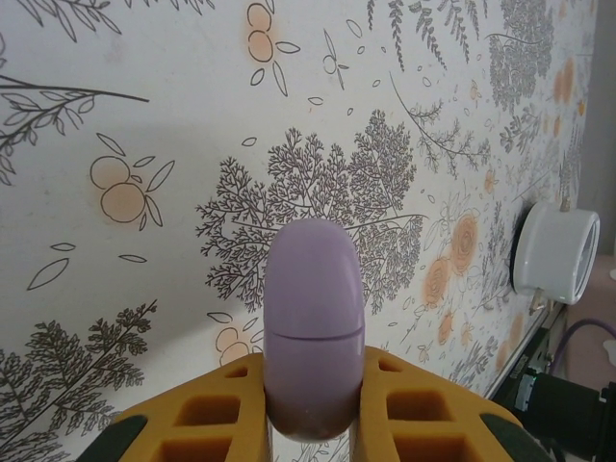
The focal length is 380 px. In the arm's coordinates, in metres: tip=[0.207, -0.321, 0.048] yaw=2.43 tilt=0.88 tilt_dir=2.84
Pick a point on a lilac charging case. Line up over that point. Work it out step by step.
Lilac charging case: at (313, 297)
Where the gripper would land: (227, 335)
Offset right in the picture ≈ -0.014 m (measured parallel to the ground, though from here the point appears right of the landing spot)
Offset up in the picture ≈ 0.026 m
Picture right, in the arm's axes = (cos(yaw), sin(yaw)) = (cos(2.43), sin(2.43)) = (-0.757, 0.653)
Picture up, in the arm's axes = (-sin(yaw), cos(yaw)) = (-0.653, -0.757)
Move = offset right · picture right + offset up · picture up = -0.014 · (-0.757, 0.653) + 0.026 · (-0.653, -0.757) = (-0.006, -0.029) m
New position = tip + move = (0.207, -0.321) + (-0.006, -0.029) = (0.201, -0.350) m
Length of the move = √((-0.006)² + (-0.029)²) = 0.030 m
Lined up to begin with (within 0.02 m)? 0.030 ≥ 0.02, so no
